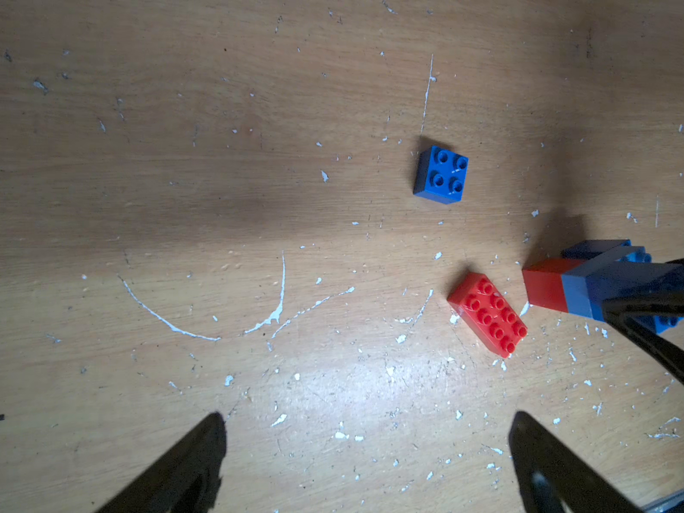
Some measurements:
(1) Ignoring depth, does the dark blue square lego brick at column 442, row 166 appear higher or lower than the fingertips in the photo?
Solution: higher
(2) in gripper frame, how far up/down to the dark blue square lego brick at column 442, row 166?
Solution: 48 millimetres up
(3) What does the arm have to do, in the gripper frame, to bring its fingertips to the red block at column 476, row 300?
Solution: 96 millimetres right, then 44 millimetres down, then 130 millimetres forward
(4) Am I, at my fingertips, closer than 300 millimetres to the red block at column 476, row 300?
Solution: yes
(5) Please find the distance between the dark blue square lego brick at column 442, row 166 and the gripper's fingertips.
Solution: around 180 millimetres
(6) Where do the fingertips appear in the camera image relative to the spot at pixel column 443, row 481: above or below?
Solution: above
